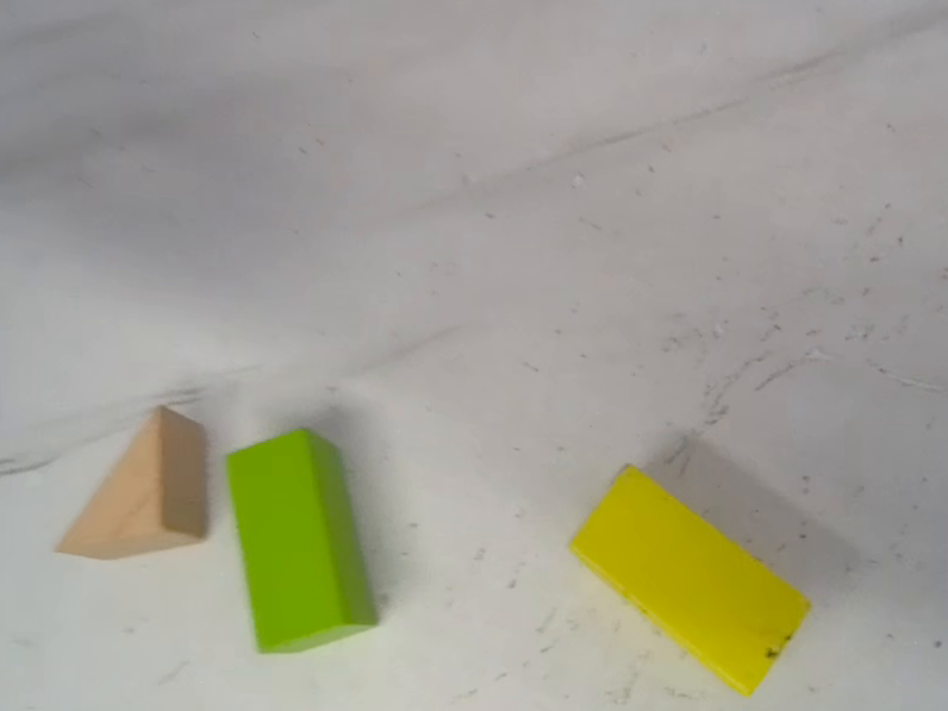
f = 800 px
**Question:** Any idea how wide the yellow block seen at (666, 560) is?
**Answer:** approximately 3cm

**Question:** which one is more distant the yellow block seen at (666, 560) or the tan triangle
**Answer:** the tan triangle

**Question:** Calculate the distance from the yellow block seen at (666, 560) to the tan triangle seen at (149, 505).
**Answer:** approximately 16cm

